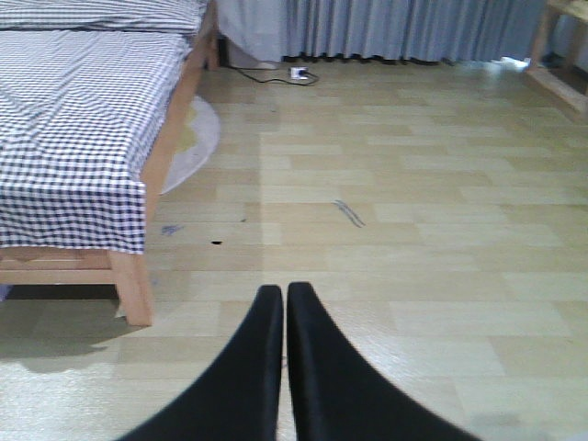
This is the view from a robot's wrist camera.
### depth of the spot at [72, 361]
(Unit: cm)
Roughly 101.5 centimetres from the viewpoint.

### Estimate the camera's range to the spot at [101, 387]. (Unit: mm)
Approximately 975 millimetres.

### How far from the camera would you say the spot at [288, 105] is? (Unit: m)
About 2.158 metres.

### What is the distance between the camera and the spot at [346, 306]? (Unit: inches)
Somewhere near 52.8 inches.

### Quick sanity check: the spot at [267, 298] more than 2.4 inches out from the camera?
Yes

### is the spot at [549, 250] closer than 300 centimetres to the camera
Yes

